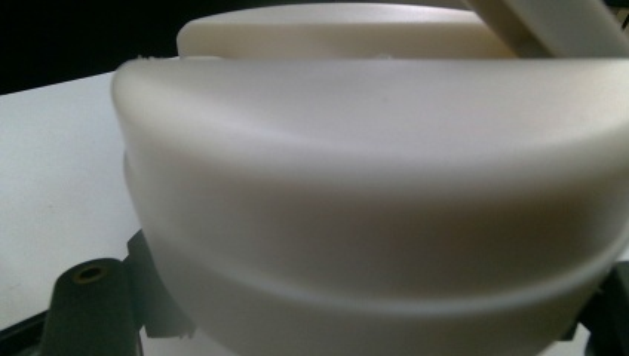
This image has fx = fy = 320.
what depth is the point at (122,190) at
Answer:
20.4 centimeters.
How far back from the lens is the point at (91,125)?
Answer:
27.3 centimeters.
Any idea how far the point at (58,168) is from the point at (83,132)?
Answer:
5.4 centimeters.
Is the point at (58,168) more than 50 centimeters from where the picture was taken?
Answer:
No.
